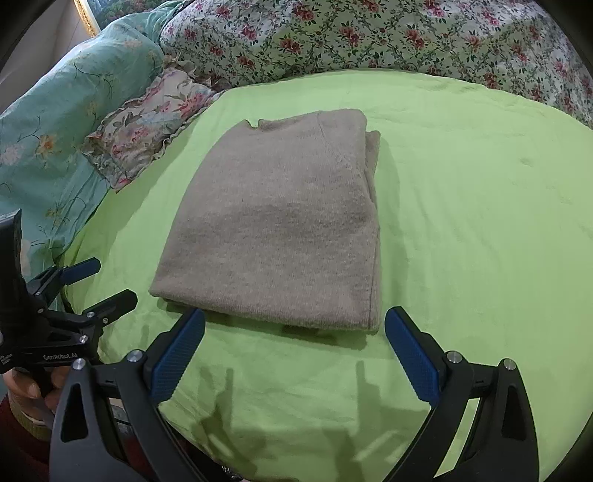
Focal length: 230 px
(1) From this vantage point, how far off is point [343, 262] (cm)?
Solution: Approx. 17.3 centimetres
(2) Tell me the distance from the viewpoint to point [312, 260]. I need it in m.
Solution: Approx. 0.182 metres
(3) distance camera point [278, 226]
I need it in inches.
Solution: Approx. 7.7 inches
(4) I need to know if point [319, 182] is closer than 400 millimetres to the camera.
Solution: Yes
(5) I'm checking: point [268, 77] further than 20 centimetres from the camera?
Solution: Yes
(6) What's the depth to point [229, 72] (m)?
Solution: Approx. 0.508 metres
